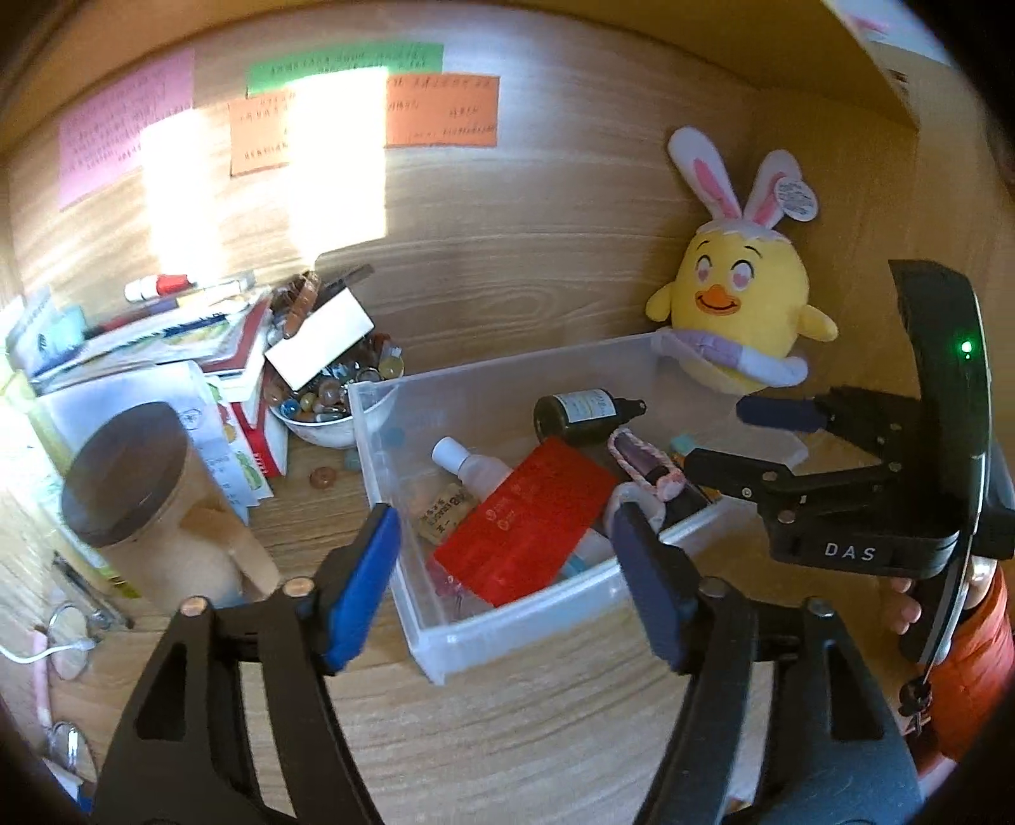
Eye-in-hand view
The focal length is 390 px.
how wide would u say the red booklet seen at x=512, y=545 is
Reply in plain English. About 5.2 centimeters across.
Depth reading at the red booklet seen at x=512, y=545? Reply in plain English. It's roughly 18.6 centimeters from the lens.
